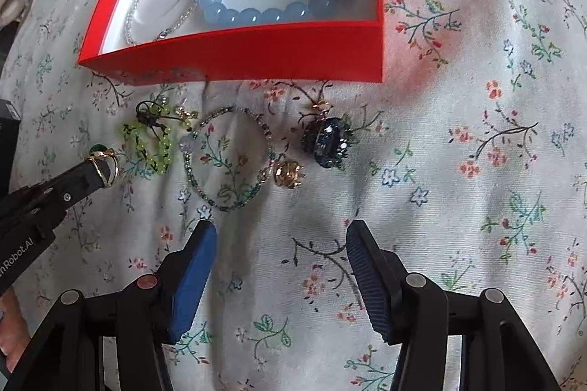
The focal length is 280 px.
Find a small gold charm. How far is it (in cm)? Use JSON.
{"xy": [287, 171], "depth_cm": 14.4}
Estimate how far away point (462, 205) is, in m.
0.12
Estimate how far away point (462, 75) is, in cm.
12.1
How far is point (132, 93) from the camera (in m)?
0.19
